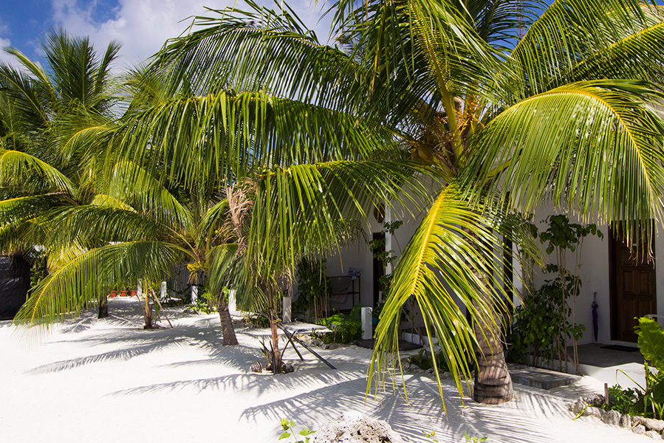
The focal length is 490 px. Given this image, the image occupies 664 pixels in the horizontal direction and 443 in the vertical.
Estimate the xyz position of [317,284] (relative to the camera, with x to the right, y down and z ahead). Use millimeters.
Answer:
(-363, 1571, 12352)

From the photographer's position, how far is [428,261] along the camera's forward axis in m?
2.94

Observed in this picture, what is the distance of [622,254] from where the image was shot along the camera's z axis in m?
8.04

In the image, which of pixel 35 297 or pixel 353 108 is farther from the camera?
pixel 35 297

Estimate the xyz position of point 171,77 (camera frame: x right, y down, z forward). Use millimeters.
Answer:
(-1492, -1347, 4646)

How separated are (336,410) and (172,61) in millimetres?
3802

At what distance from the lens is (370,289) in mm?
12864

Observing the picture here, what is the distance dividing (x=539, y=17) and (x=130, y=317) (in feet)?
44.7

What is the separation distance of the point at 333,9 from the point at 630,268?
657cm

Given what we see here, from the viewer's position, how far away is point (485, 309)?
2.76 meters

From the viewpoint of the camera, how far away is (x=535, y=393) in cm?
567

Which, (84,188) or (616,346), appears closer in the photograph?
(616,346)

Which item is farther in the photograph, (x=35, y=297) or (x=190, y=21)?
(x=35, y=297)

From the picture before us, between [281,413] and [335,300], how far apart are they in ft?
28.3

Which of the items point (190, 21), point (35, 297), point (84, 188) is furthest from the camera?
point (84, 188)

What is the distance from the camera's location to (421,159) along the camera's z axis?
506 cm

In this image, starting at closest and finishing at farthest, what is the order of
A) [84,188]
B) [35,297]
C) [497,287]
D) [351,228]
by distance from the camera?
[497,287] < [351,228] < [35,297] < [84,188]

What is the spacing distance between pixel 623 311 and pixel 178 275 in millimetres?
15864

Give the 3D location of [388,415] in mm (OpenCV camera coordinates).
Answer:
(566, 1946, 4967)

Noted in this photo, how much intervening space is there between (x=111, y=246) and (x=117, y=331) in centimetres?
456

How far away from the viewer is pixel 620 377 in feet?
19.8

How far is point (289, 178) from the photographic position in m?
3.91

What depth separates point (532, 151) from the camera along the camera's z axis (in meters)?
3.19
